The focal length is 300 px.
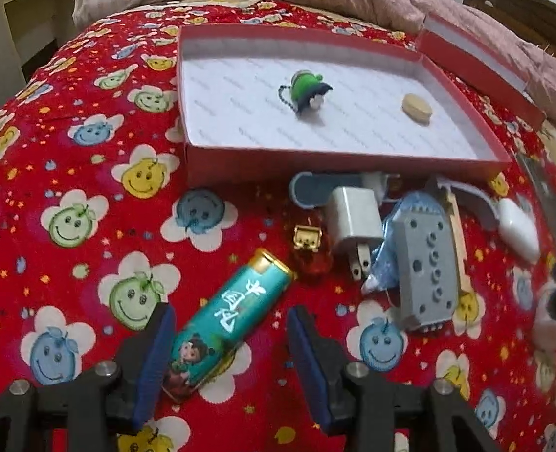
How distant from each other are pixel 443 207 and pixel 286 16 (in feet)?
1.363

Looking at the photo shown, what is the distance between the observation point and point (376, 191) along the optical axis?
17.2cm

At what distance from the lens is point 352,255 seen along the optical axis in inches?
6.04

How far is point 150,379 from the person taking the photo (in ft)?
0.245

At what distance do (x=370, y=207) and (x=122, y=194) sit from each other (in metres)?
0.136

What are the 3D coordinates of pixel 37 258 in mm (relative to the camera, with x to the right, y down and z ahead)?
(-125, 17, 120)

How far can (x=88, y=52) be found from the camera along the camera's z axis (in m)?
0.260

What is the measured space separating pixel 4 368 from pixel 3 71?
1331mm

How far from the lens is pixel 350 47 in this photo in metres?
0.274

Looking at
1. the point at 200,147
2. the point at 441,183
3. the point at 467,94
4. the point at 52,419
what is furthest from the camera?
the point at 467,94

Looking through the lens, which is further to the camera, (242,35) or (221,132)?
(242,35)

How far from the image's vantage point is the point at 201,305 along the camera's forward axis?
0.134 meters

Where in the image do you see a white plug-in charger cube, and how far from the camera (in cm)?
(354, 221), 14.6 cm

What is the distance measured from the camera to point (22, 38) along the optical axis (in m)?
0.948

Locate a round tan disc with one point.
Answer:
[417,109]

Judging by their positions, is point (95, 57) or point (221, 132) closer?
point (221, 132)

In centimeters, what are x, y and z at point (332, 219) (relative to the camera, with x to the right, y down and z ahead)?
(2.8, -0.3, 15.3)

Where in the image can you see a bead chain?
[307, 94]

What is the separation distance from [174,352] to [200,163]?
0.301ft

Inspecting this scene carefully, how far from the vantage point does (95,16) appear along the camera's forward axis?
508 mm
